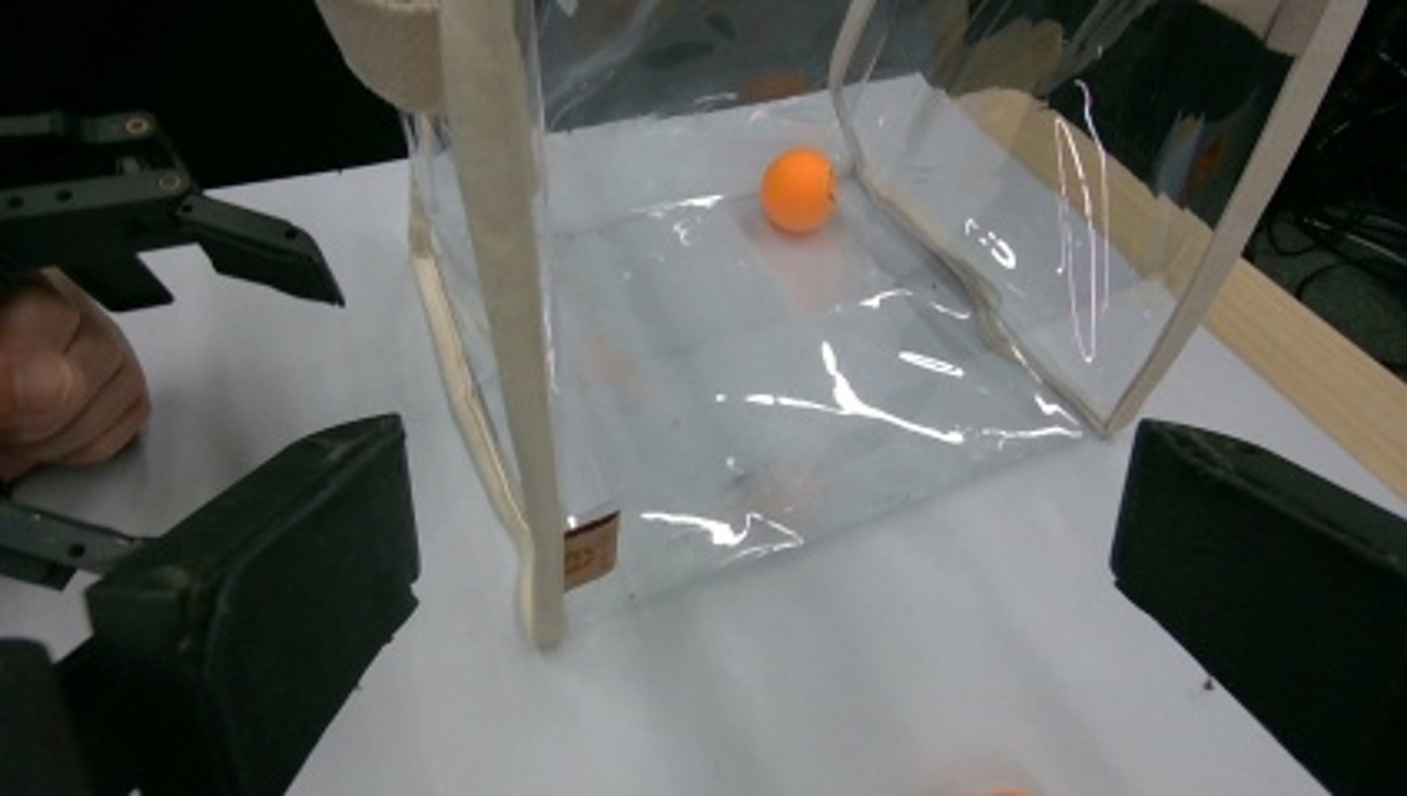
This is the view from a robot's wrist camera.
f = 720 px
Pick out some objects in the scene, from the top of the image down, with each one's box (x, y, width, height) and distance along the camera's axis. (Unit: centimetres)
- clear plastic bag: [408, 0, 949, 643], 34.2 cm
- orange ball: [760, 149, 76, 86], 34.7 cm

